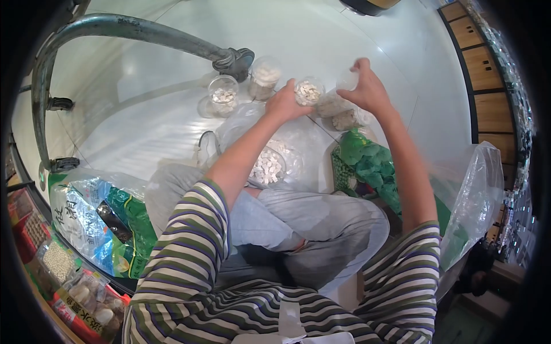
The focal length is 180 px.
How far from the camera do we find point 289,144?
0.528m

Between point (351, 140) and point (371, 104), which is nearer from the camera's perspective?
point (371, 104)

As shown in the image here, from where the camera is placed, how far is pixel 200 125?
487 millimetres

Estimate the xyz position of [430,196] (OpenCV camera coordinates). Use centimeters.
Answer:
(27.3, 3.5, 21.5)

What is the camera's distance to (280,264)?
1.525ft

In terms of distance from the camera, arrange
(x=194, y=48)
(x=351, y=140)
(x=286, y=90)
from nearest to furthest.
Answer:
(x=194, y=48) → (x=286, y=90) → (x=351, y=140)

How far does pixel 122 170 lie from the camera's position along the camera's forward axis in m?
0.478

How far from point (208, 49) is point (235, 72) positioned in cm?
14.0

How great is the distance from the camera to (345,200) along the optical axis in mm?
432

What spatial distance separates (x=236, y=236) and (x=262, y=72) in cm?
40.0

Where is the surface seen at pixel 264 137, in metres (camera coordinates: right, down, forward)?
(-0.020, -0.076, 0.345)

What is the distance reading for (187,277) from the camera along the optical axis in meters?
0.167

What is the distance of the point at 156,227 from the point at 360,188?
1.757 feet

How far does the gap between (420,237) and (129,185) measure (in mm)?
723

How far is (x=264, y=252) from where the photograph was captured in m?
0.502

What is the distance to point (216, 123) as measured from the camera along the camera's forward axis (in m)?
0.496

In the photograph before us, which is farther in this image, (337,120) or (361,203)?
(337,120)

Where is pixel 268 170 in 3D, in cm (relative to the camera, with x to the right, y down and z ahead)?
(-1.6, -1.6, 48.0)

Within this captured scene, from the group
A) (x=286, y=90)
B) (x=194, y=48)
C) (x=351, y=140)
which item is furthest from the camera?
(x=351, y=140)

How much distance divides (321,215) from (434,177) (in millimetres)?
309

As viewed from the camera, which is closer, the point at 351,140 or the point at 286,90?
the point at 286,90

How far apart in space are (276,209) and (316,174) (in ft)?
0.645

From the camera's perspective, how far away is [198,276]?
17.9 centimetres
